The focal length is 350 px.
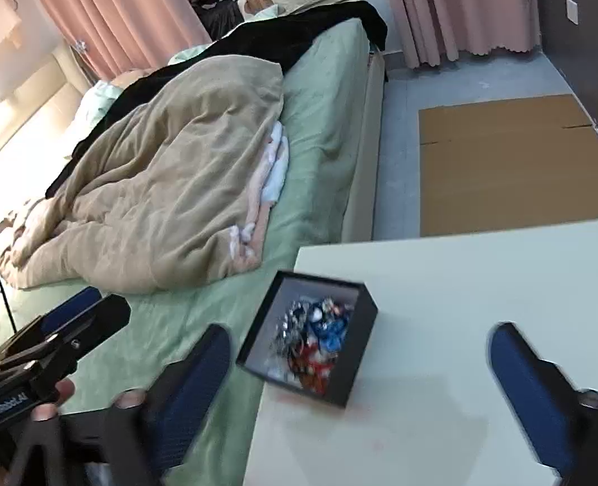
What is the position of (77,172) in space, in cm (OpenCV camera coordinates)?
(-61.9, -18.2, 79.4)

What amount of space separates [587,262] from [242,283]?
0.431 m

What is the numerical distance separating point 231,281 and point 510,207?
787 mm

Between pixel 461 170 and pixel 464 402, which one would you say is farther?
pixel 461 170

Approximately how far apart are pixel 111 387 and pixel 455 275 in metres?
0.532

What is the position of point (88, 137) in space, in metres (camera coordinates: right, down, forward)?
(-0.611, -0.285, 0.816)

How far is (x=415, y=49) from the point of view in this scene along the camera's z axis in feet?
4.436

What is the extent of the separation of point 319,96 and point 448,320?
617 millimetres

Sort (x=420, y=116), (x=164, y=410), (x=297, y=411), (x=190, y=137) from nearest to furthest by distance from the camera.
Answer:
(x=164, y=410) → (x=297, y=411) → (x=190, y=137) → (x=420, y=116)

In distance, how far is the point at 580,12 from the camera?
66.8 cm

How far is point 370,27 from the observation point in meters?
1.116

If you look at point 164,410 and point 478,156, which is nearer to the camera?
point 164,410

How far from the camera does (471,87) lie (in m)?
1.244

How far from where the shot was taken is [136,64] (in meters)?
1.828

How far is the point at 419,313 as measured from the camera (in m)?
0.337

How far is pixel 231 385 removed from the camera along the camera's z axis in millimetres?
382

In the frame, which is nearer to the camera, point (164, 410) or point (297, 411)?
point (164, 410)

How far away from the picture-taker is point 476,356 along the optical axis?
282 millimetres

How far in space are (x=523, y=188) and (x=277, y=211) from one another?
75.7 cm

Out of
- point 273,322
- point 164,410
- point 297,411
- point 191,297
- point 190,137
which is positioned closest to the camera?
point 164,410

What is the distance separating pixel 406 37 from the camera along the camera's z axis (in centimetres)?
131.5

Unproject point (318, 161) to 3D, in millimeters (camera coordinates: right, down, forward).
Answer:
(33, -148, 618)

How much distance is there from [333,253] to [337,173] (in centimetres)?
29.7
